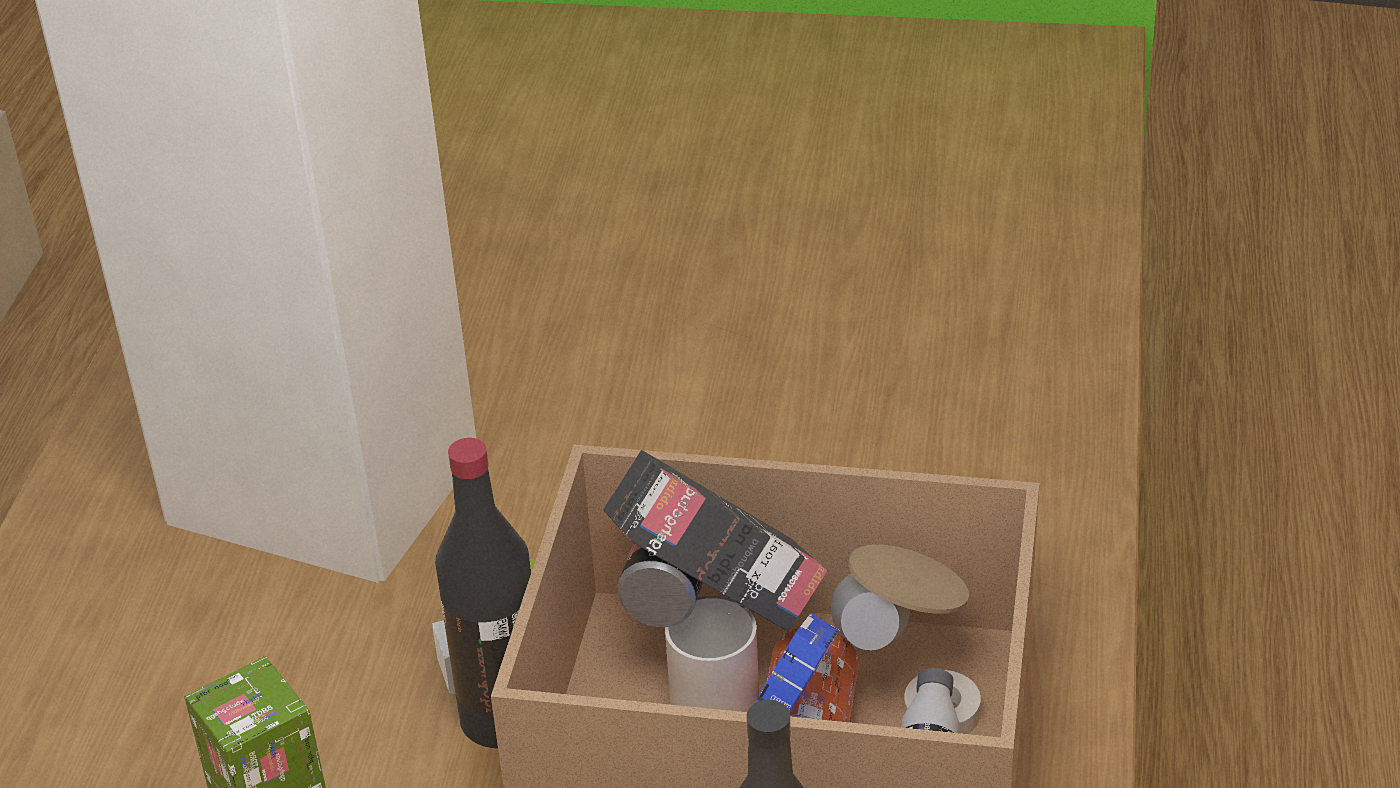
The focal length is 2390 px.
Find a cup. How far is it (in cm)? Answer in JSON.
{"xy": [866, 616], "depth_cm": 194.3}
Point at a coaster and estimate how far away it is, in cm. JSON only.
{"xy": [908, 579], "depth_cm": 197.3}
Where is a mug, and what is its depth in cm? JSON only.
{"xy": [714, 639], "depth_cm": 204.5}
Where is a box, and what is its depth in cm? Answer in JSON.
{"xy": [799, 662], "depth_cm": 185.9}
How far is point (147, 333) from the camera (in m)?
2.105
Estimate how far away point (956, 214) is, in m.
2.603
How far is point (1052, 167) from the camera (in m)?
2.664
